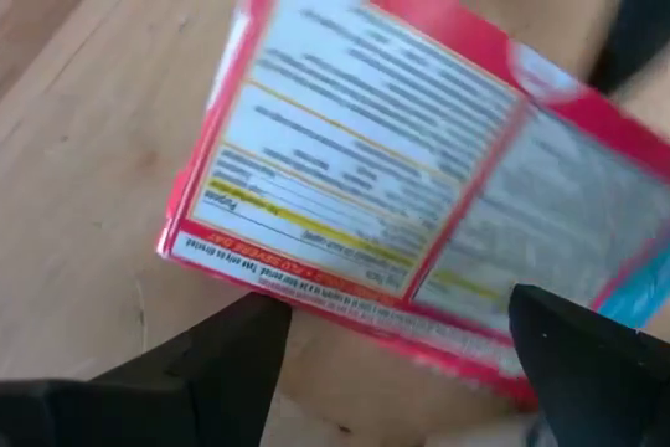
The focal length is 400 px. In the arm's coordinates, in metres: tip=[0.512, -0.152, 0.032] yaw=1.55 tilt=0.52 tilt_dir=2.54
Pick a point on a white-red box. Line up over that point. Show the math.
White-red box: at (434, 186)
Spot straight below the gripper: (400, 297)
Gap right in the image ~ -0.001 m
Gap up in the image ~ 0.027 m
Image right, in the arm's axes = (cos(yaw), sin(yaw)) = (cos(1.55), sin(1.55)) = (0.021, 1.000)
Image up, in the arm's axes = (-sin(yaw), cos(yaw)) = (-1.000, 0.021)
Move = gap right * image right + gap up * image up = -0.001 * (0.021, 1.000) + 0.027 * (-1.000, 0.021) = (-0.027, 0.000) m
Target = tip + move = (0.512, -0.152) + (-0.027, 0.000) = (0.485, -0.152) m
Length of the move = sqrt((-0.027)**2 + 0.000**2) = 0.027 m
Already lined up (within 0.02 m)? 0.027 >= 0.02, so no
